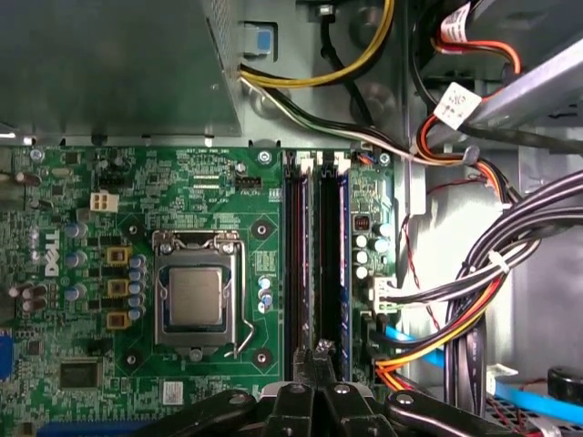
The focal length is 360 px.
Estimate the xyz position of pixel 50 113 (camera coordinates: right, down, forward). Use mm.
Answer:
(-122, -56, 182)

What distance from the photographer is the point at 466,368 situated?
16.6cm

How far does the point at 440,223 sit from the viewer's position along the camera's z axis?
0.783ft

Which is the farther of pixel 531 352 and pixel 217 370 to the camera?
pixel 531 352

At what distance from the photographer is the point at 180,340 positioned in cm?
20.6

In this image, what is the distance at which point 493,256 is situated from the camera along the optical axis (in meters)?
0.169

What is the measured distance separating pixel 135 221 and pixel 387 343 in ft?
0.515

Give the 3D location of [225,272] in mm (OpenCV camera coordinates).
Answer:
(-37, 28, 209)

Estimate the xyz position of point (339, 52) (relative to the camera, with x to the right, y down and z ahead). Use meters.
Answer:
(0.032, -0.112, 0.234)

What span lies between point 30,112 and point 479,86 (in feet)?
0.855

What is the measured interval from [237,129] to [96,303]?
131 millimetres

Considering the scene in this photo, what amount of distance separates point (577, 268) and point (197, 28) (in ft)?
0.908

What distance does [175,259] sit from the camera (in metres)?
0.207

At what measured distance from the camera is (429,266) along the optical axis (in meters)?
0.236

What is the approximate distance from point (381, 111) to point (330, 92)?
0.035m

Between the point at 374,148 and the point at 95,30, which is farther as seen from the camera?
the point at 374,148

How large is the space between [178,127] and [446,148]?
6.12 inches

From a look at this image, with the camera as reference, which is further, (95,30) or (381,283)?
(381,283)

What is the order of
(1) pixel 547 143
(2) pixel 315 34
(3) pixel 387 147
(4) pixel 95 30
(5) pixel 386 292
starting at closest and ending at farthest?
(4) pixel 95 30
(1) pixel 547 143
(5) pixel 386 292
(3) pixel 387 147
(2) pixel 315 34

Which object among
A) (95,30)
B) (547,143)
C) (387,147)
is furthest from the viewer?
(387,147)

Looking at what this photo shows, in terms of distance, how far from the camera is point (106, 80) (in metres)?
0.144

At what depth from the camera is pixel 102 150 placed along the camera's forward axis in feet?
0.700

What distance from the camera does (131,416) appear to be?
20.8 cm
